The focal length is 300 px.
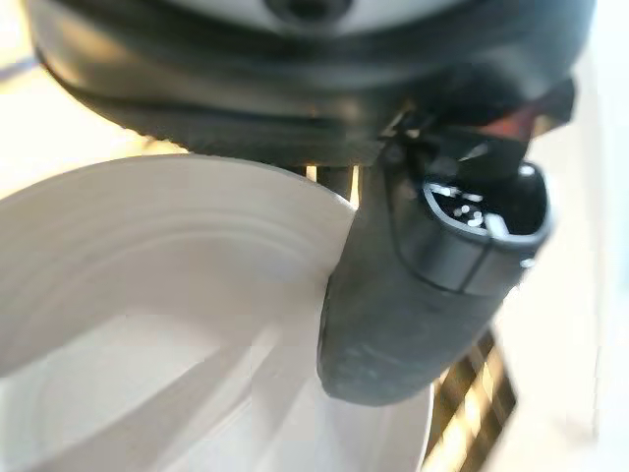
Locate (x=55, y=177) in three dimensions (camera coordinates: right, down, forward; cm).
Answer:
(-8.7, -2.3, 9.5)

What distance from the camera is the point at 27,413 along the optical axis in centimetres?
9.6

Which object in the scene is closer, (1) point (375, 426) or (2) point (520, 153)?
(2) point (520, 153)

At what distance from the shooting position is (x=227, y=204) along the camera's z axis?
0.097m

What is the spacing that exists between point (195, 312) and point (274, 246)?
0.041 metres

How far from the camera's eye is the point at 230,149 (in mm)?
81

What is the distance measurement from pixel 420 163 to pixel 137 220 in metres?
0.097

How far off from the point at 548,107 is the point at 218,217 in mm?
91

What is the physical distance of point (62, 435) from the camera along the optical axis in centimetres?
9.6

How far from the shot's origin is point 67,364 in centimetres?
10.9

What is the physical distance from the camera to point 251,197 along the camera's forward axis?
0.317 feet

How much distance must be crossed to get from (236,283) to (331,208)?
46 millimetres

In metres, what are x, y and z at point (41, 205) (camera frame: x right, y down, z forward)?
(-0.092, -0.014, 0.096)

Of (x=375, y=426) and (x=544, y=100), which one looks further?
(x=375, y=426)

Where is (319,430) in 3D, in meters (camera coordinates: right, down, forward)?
(-0.003, 0.068, 0.112)

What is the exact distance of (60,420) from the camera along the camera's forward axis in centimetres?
9.8

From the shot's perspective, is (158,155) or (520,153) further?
(158,155)

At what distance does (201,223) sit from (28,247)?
0.064 m

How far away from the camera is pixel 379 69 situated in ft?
0.172

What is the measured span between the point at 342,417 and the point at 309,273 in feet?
0.183

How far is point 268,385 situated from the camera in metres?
0.114
